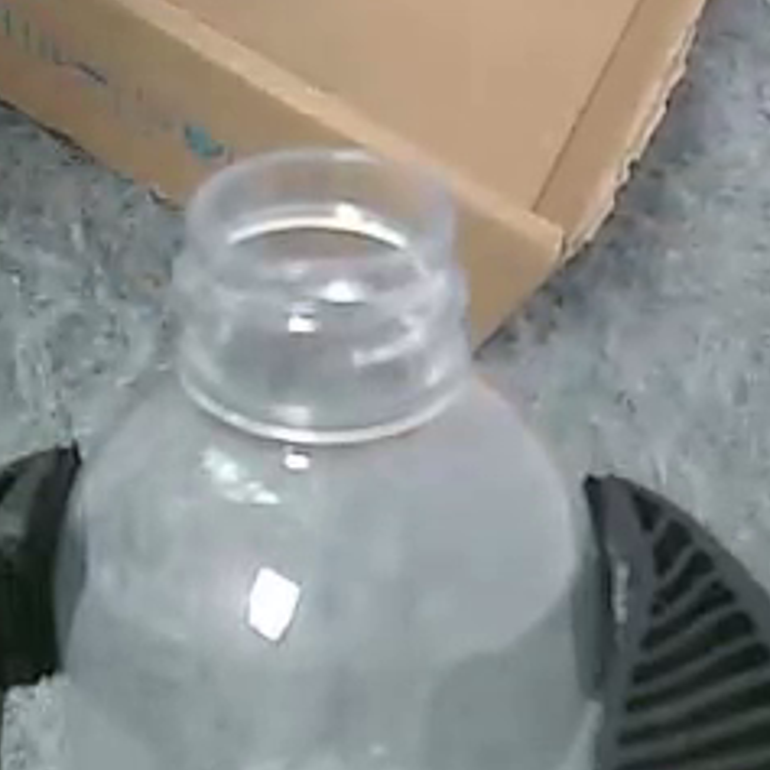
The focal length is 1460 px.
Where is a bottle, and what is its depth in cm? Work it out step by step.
Pixel: (333, 579)
Edges: (60, 601), (602, 601)
Span in pixels = 602 − 60 = 542 px
True span ≈ 4.4 cm
Depth = focal length × true span / span in pixels = 1460 × 4.4 / 542 = 11.9 cm
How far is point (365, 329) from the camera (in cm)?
11.3
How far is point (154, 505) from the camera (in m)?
0.118
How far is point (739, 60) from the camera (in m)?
0.329
